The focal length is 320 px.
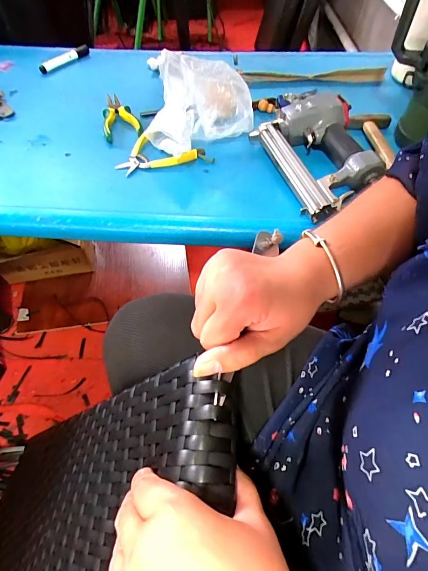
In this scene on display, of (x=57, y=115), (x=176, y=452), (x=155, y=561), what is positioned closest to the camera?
(x=155, y=561)

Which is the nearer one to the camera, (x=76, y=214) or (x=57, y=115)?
(x=76, y=214)

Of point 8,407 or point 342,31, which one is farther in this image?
point 342,31

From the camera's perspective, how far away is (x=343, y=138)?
0.522m

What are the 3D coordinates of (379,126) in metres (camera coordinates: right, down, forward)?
(0.310, -0.298, 0.605)

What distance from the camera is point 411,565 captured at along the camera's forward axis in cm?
14.0

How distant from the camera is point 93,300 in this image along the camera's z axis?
3.225 feet

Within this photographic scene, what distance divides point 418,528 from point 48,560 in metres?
0.359

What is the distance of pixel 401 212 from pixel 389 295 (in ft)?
0.310

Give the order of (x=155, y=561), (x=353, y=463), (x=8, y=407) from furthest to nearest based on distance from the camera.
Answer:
1. (x=8, y=407)
2. (x=353, y=463)
3. (x=155, y=561)

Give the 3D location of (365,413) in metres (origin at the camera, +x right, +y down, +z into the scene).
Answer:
(0.091, 0.076, 0.193)

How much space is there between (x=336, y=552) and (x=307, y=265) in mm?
196

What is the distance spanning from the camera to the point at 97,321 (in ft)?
3.099

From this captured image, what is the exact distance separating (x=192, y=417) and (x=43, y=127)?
2.064 feet

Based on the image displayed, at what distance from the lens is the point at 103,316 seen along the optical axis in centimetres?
95.2

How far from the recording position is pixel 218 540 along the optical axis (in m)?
0.158

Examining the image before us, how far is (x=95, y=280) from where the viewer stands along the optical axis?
1026mm

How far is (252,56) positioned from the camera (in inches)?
32.09

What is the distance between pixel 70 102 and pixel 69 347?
1.986ft

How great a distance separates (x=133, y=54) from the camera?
0.829 meters

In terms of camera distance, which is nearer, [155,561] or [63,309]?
[155,561]

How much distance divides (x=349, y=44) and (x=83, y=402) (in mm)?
1867

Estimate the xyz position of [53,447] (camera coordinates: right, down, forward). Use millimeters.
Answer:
(-242, 245, 489)
